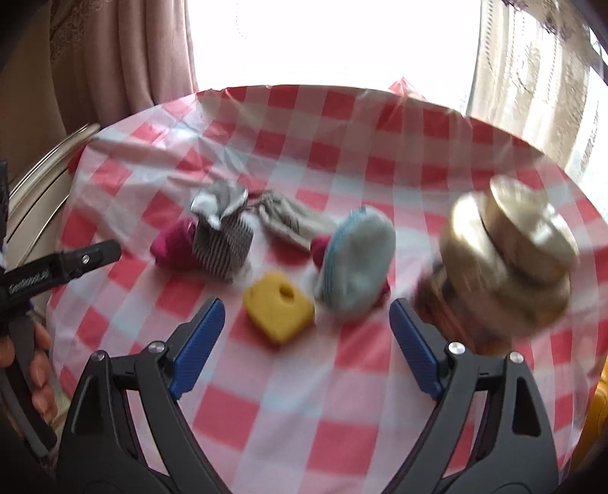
Set the gripper width for the yellow sponge: how wide is it? Report lengths in meters. Digits only.
0.057
I'd like the distance from the camera to the yellow sponge. Report lengths in meters. Digits only.
0.212
camera to the checked tablecloth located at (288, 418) distance pls
Report lengths in meters. Digits only.
0.163
